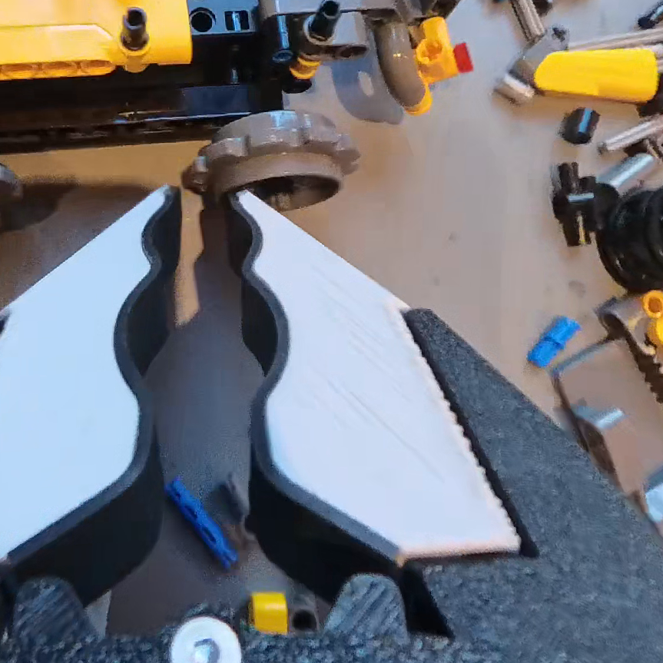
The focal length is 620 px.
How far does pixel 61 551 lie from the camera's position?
0.207ft

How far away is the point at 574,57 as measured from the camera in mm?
186

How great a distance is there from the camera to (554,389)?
18.9 cm

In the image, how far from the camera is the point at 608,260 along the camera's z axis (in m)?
0.194

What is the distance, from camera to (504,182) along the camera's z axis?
0.188 m

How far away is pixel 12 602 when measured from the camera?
0.060 m

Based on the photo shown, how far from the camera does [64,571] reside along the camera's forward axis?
0.211 feet

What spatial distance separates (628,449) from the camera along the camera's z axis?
0.178 metres
